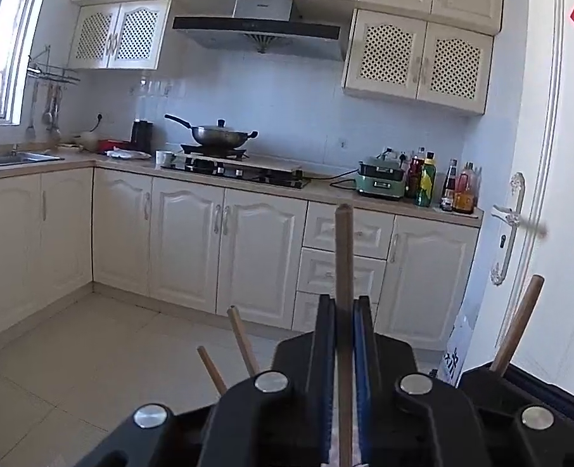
From the camera's viewpoint, the farther of the wok seen at <215, 134> and the range hood seen at <260, 31> is the wok.
The distance from the camera to the gas hob seen at <241, 171> comes out to 1.93 metres.
The spot at <527, 111> and the spot at <216, 14> differ in depth, and the closer of them is the spot at <527, 111>.
